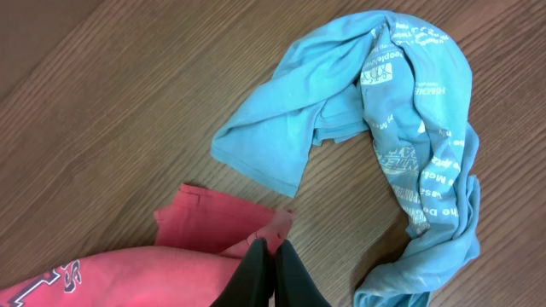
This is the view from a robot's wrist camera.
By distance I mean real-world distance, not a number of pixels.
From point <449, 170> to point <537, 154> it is 13.2 cm.
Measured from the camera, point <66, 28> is 40.7 cm away.
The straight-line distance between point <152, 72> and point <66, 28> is 15.2 cm.
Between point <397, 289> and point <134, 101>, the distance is 41.2 cm.
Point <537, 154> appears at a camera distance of 32.8 cm.
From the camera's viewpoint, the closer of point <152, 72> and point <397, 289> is point <397, 289>.
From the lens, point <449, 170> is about 29.5 cm away.
